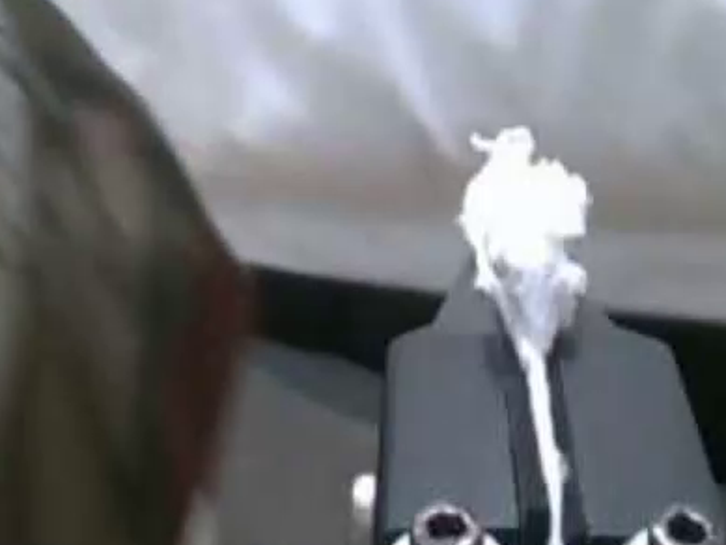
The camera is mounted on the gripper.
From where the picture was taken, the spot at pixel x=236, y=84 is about 22.6 inches away.
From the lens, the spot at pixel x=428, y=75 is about 19.8 inches away.
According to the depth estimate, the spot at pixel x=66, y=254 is 9.9 inches from the camera.
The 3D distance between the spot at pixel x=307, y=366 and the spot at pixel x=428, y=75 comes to 10.6 inches.
